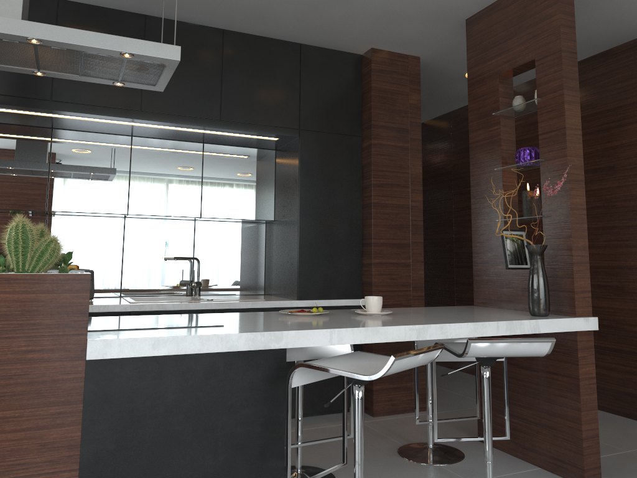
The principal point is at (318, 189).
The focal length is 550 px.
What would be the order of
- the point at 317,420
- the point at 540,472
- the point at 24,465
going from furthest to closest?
1. the point at 317,420
2. the point at 540,472
3. the point at 24,465

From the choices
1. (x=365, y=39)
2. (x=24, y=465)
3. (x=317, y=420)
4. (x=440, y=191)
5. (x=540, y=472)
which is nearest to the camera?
(x=24, y=465)

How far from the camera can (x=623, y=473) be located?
268 centimetres

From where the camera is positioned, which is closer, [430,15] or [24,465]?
[24,465]

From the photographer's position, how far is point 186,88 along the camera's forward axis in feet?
11.5

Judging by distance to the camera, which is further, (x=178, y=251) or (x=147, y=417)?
(x=178, y=251)

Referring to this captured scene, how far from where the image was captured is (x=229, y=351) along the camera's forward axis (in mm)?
2088

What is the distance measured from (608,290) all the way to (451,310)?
159cm

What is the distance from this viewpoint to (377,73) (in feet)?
13.0

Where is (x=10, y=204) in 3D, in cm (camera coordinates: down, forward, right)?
(9, 345, -193)

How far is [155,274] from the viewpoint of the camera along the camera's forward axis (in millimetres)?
3943

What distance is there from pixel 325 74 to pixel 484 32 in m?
1.14

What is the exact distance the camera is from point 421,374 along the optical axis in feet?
12.5

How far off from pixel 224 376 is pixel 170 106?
1.94 metres

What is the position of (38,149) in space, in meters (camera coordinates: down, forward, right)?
(-0.26, 3.55, -1.81)

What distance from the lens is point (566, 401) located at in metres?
2.63

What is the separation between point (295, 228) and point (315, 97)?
934mm

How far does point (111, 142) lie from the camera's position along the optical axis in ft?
12.3

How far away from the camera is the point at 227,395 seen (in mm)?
2064

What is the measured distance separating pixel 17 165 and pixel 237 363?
7.46 feet

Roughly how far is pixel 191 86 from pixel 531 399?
8.79ft

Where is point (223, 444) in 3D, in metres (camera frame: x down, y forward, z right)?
(0.94, 2.04, -0.35)

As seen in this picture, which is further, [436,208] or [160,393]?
[436,208]
